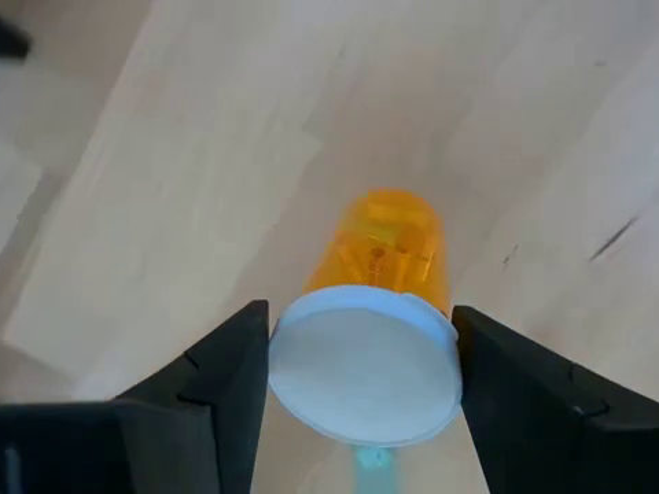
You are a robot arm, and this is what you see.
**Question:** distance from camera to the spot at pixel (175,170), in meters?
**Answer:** 0.214 m

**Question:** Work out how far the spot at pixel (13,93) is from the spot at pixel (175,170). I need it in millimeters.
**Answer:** 81 mm

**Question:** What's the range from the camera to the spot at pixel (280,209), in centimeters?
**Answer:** 21.9 cm

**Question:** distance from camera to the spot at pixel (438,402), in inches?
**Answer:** 4.0 in

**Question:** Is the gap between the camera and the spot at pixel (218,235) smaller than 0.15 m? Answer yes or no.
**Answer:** no

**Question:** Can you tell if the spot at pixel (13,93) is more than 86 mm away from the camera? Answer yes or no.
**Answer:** yes

